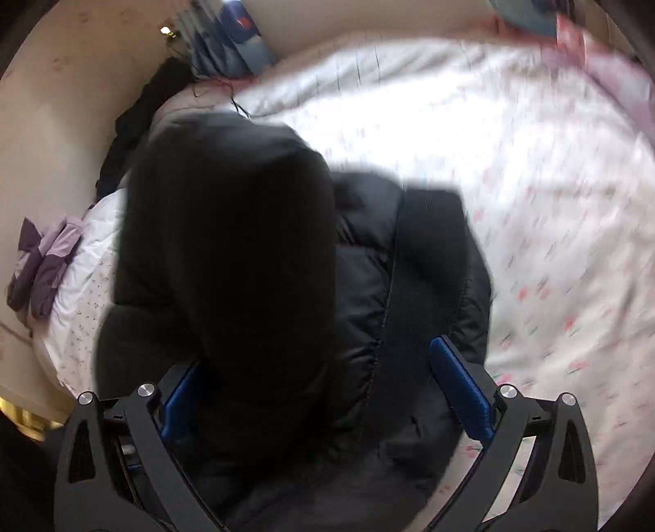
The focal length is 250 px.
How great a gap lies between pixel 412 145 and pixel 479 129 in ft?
0.407

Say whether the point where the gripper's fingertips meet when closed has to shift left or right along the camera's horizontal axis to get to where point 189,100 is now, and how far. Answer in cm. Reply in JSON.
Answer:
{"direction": "left", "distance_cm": 49.1}

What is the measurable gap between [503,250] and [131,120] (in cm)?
108.6

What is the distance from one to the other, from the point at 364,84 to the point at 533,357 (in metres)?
0.664

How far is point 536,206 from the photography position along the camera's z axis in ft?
0.669

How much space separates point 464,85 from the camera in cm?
38.4

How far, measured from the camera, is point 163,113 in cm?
66.7

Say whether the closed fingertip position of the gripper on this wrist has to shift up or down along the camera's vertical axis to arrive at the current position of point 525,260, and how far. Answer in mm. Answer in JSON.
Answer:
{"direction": "up", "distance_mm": 41}

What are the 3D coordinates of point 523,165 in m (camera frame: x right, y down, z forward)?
(0.261, -0.132, 0.237)

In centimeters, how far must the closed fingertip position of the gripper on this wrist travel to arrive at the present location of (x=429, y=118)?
40.5

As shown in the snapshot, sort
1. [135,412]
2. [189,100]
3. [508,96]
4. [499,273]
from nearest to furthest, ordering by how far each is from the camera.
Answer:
[135,412] < [499,273] < [508,96] < [189,100]

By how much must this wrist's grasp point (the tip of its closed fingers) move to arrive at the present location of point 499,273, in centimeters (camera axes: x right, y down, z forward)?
(16.0, -3.0, 6.5)

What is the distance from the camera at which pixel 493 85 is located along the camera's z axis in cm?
35.5

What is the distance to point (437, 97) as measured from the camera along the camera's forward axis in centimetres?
38.6

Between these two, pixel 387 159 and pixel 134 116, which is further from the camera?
pixel 134 116

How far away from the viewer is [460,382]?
0.075m

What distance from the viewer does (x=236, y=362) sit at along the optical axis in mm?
82

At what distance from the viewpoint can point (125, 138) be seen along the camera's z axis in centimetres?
59.9

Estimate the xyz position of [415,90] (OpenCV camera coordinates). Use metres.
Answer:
(0.196, -0.382, 0.428)

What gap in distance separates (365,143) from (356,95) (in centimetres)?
23.0

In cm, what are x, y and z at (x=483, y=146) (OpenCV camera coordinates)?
(22.5, -17.0, 27.9)

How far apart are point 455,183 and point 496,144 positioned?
0.389ft

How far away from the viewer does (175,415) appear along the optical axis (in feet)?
0.192

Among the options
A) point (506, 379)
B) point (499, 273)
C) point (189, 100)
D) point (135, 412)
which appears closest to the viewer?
point (135, 412)

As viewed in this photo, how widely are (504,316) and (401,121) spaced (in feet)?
1.161

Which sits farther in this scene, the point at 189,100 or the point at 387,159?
the point at 189,100
